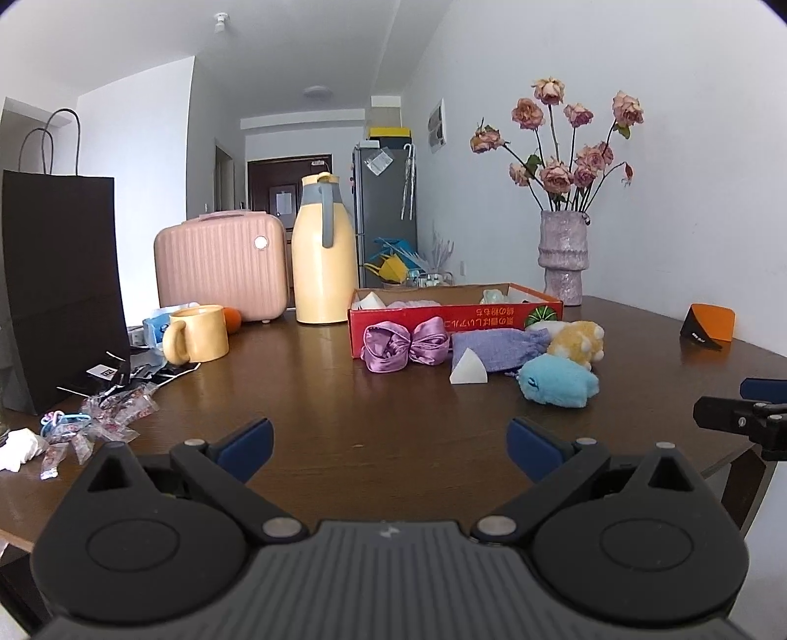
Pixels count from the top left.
Horizontally speaking, is the yellow plush between the purple satin scrunchie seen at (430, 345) and the left edge of the image?
no

If the yellow mug is dragged toward the purple satin scrunchie, which side of the yellow mug trails, right or left?
left

In a frame centered on the yellow mug with image x pointing right, is the x coordinate of the yellow plush positive or negative?
positive

